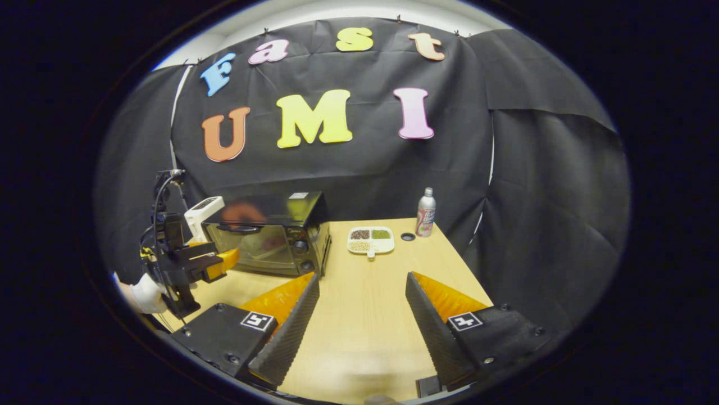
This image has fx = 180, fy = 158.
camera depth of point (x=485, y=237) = 79.1 centimeters
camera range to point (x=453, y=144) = 71.3 centimeters
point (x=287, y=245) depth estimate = 39.2 centimeters
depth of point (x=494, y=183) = 71.3 centimeters
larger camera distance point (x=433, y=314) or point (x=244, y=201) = Point (x=244, y=201)
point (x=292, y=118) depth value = 67.6 centimeters
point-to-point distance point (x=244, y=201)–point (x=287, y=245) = 30.8 centimeters
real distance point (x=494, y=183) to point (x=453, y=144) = 31.0 centimeters
